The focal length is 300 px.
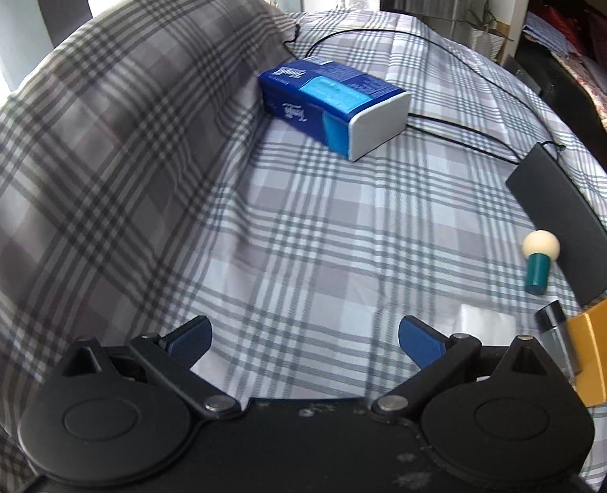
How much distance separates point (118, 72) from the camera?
16.2 centimetres

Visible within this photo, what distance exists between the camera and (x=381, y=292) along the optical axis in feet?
0.701

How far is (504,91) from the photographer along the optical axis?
1.262ft

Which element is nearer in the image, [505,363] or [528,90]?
[505,363]

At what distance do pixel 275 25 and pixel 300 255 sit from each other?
0.415 m

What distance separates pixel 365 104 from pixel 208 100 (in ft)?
0.489

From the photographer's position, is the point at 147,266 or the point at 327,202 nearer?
the point at 147,266

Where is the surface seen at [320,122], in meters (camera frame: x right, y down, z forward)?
(0.017, -0.125, 0.280)

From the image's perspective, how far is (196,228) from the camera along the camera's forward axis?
0.823ft

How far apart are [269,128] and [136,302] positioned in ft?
0.812

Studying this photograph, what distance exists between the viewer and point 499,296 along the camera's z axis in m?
0.202

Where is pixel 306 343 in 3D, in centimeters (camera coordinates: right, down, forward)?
(0.2, 6.7, 19.8)

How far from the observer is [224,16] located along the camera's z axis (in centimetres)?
25.4

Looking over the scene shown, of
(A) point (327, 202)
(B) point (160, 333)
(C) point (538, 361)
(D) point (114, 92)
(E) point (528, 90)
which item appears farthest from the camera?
(E) point (528, 90)

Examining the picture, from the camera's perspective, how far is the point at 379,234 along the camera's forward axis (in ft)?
0.790

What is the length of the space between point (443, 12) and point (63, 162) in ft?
3.057

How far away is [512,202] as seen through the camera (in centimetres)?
25.3

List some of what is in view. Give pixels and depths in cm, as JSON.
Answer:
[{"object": "plaid pillow", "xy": [102, 152], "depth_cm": 15.8}, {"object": "tissue pack", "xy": [331, 104], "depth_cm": 25.6}]
